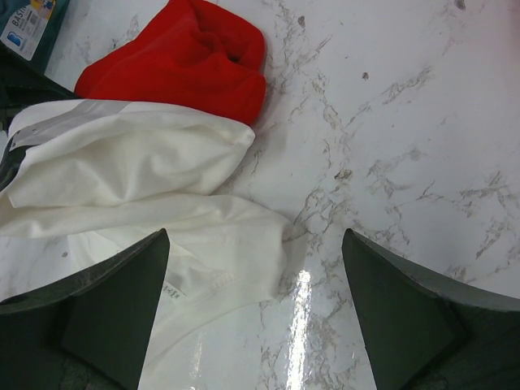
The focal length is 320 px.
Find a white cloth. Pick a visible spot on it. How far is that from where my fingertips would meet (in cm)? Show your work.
Where the fingertips would meet: at (254, 240), depth ≈ 14.9 cm
White cloth: at (114, 172), depth ≈ 23.6 cm
Forward = object depth − fingertip depth = 23.6 − 14.9 = 8.7 cm
Right of the fingertips ≈ -10.5 cm
Down from the fingertips ≈ -3.8 cm
Distance = √(forward² + right² + down²) = √(8.7² + (-10.5)² + (-3.8)²) = 14.2 cm
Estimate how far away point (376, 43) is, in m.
0.25
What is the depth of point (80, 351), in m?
0.08
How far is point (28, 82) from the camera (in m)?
0.34
